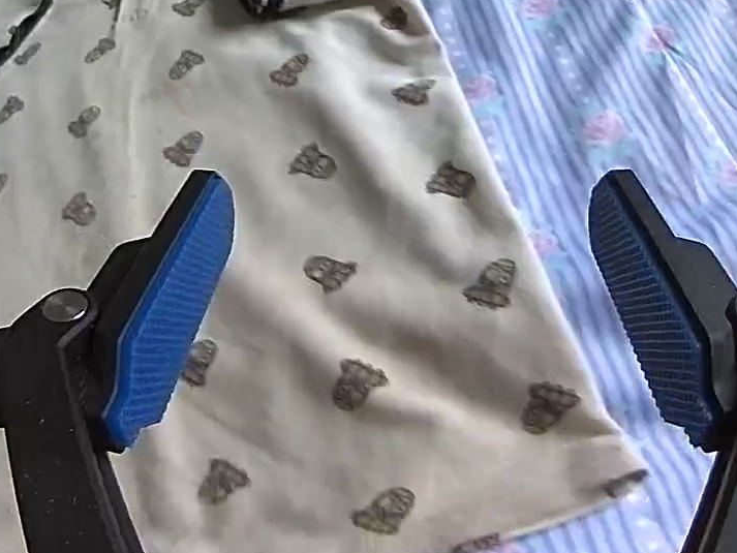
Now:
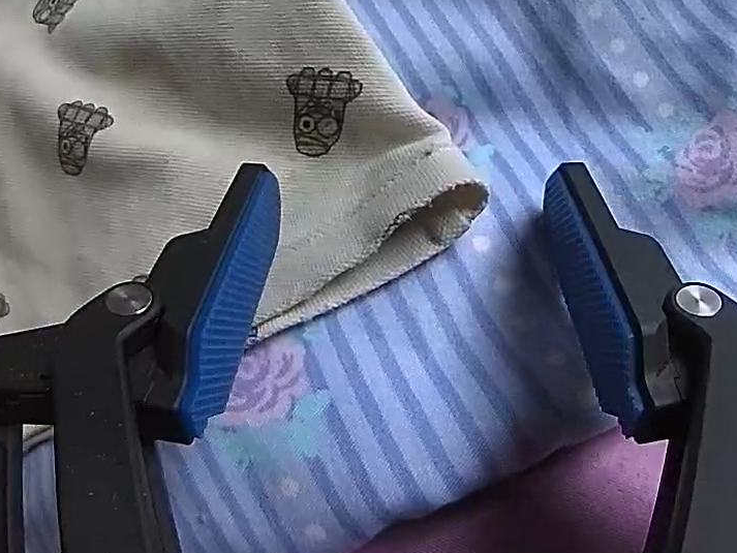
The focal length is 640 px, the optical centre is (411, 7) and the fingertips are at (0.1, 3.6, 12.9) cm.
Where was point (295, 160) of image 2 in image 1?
[520, 434]
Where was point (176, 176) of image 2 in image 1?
[437, 430]
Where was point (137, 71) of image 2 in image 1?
[411, 351]
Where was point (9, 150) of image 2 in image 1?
[283, 377]
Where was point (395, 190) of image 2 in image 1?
[597, 467]
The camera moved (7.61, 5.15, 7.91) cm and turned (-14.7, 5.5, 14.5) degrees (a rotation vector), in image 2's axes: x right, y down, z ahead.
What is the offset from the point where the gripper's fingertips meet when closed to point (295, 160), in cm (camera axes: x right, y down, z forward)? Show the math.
Match in image 1: (520, 434)
Lens distortion: too large to triangulate
Depth ~ 13.8 cm
Right of the camera = (x - centre x) * depth / focal length = (295 - 411) * 13.8 / 640 = -2.5 cm
Down from the camera = (y - centre y) * depth / focal length = (160 - 7) * 13.8 / 640 = 3.3 cm
From the fingertips = (right, down, depth) - fingertips = (-2.5, 3.3, 13.8) - (0.1, 3.6, 12.9) = (-2.6, -0.3, 0.9) cm
Is that point where the fingertips would close? maybe
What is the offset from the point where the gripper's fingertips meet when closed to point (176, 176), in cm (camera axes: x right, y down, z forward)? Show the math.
Match in image 1: (437, 430)
Lens distortion: too large to triangulate
Depth ~ 14.0 cm
Right of the camera ~ -5.6 cm
Down from the camera ~ 4.0 cm
From the fingertips = (right, down, depth) - fingertips = (-5.6, 4.0, 14.0) - (0.1, 3.6, 12.9) = (-5.7, 0.4, 1.1) cm
Is that point where the fingertips would close? no
